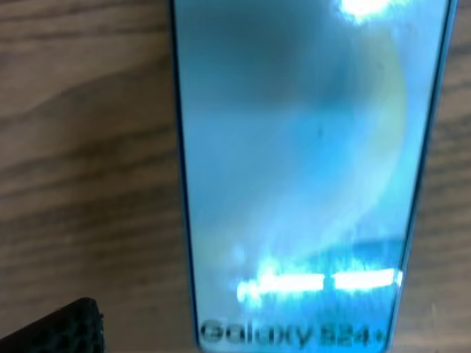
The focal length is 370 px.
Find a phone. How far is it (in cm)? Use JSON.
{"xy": [309, 56], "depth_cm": 10.0}
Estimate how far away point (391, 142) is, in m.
0.11
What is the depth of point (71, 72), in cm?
11.2
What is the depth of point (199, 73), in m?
0.10
